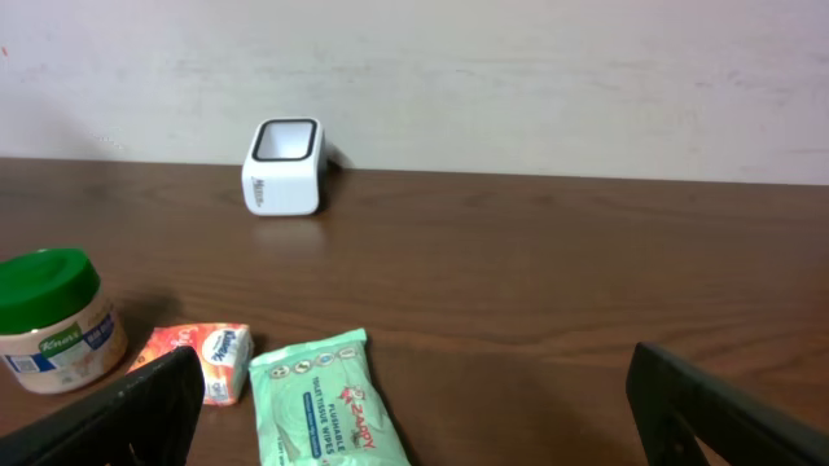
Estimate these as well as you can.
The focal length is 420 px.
Seen from in front of a backlit sign showing this photo, does the white barcode scanner appear to the right or left of the green-lidded jar?
(1) left (2) right
(2) right
Reading the photo as a north-up map, which of the green-lidded jar or the white barcode scanner would you reach first when walking in from its southern edge?
(1) the white barcode scanner (2) the green-lidded jar
(2) the green-lidded jar
Moving a pointer leftward across the image, is the green-lidded jar reached after the white barcode scanner?
(1) yes (2) no
(1) yes
Would it be incorrect to say the green-lidded jar sits farther from the lens than the white barcode scanner?
(1) no (2) yes
(2) yes
Reading the image from its top edge downward, does the white barcode scanner come after the green-lidded jar?
(1) no (2) yes
(1) no
